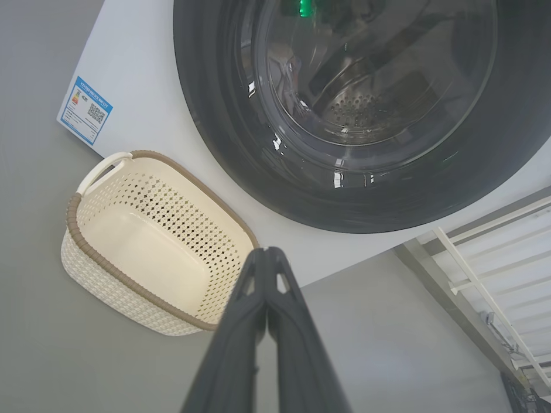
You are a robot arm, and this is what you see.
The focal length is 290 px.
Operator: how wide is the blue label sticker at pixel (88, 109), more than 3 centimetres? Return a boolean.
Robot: true
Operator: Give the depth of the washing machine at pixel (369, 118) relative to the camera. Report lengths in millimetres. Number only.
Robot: 403
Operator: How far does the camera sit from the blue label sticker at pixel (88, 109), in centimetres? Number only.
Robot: 44.5
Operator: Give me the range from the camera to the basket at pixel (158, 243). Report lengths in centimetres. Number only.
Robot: 52.7
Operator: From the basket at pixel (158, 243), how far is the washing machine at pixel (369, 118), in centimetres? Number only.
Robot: 41.5
